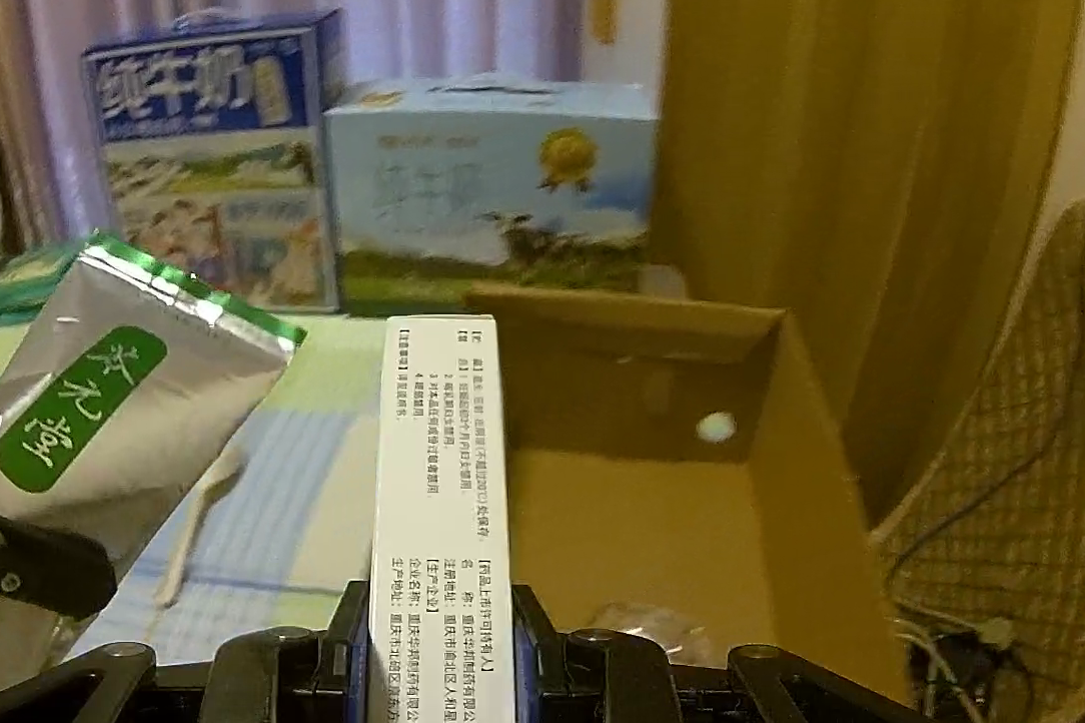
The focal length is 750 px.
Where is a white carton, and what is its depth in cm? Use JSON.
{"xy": [444, 531], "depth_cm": 12.7}
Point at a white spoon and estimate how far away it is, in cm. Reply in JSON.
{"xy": [184, 543], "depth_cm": 47.2}
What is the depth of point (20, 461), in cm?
16.3
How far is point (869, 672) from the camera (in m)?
0.26
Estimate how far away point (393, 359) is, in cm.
14.9
